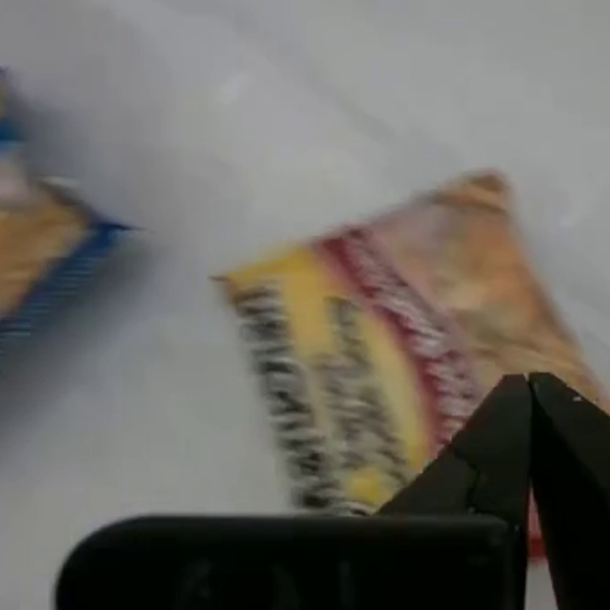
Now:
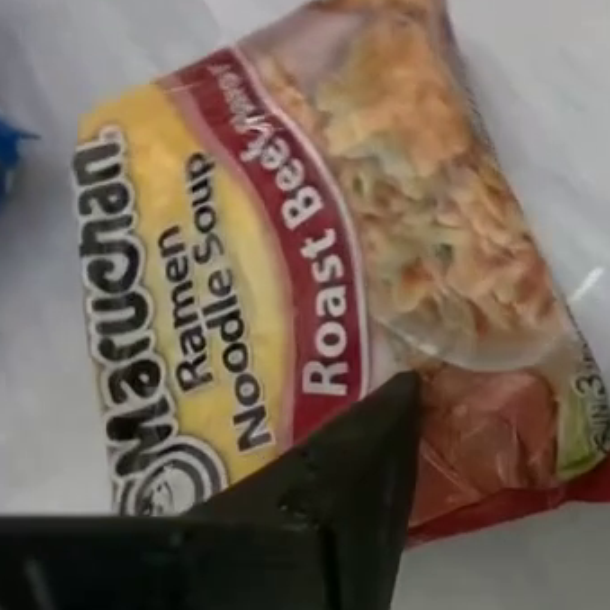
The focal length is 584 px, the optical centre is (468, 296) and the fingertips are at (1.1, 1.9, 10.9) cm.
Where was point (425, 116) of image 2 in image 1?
[515, 287]
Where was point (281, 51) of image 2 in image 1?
[402, 230]
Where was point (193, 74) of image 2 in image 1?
[332, 242]
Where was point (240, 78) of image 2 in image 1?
[370, 247]
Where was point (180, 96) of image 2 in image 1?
[323, 258]
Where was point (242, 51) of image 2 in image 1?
[371, 228]
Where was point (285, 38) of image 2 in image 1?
[404, 221]
